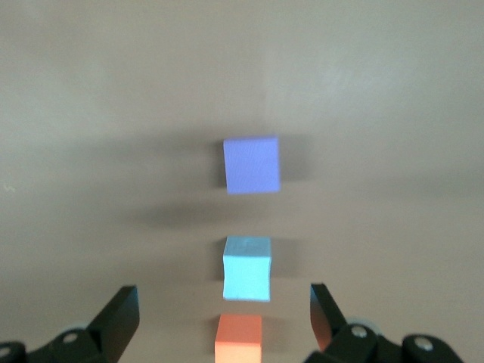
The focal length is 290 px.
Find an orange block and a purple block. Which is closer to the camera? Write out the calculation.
Orange block: at (238, 338), depth ≈ 40.1 cm
Purple block: at (251, 165), depth ≈ 33.1 cm
Compare the depths: 33.1 < 40.1
Closer to the camera: purple block
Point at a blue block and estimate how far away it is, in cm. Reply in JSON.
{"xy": [248, 267], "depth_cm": 35.9}
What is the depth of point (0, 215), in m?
0.43
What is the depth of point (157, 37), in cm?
35.7
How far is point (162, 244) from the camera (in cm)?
42.5
